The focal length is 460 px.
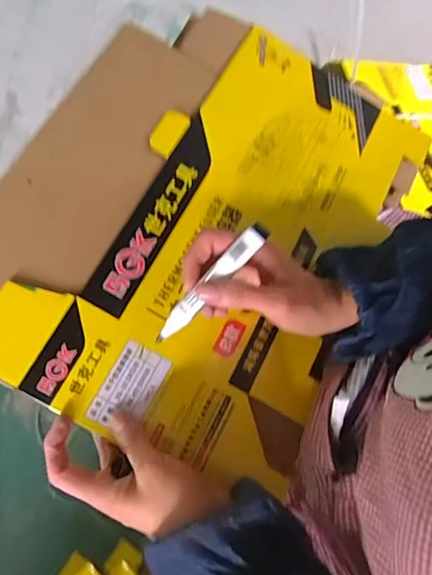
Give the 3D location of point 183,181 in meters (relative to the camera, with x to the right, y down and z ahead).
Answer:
(-0.032, -0.102, 0.446)

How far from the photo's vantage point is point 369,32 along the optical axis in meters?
1.227

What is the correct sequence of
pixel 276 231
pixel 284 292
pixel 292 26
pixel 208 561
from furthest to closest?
pixel 292 26
pixel 276 231
pixel 284 292
pixel 208 561

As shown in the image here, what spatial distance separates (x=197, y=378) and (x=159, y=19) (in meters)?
1.037

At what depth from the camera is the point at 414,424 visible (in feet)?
0.895

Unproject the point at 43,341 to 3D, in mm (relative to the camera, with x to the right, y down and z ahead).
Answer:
(-141, 44, 377)

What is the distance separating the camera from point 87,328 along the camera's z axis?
1.279ft

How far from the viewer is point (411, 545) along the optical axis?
0.232m

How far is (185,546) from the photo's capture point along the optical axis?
0.979ft

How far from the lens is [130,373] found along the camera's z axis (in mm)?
391

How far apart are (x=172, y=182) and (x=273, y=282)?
15.1 cm

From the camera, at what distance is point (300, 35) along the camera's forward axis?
1.272 metres

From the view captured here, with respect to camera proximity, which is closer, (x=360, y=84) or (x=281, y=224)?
(x=281, y=224)

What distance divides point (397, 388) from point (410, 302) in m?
0.088

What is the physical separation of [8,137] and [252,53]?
679 mm

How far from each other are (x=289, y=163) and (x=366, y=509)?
13.04 inches

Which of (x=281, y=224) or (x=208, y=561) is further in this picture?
(x=281, y=224)

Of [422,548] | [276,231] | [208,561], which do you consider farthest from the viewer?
[276,231]

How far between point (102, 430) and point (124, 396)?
0.104ft

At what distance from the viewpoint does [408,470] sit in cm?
25.5

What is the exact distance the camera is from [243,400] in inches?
16.25

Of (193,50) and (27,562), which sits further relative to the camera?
(27,562)

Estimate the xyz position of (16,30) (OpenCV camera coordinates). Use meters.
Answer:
(-0.548, -0.703, 1.266)
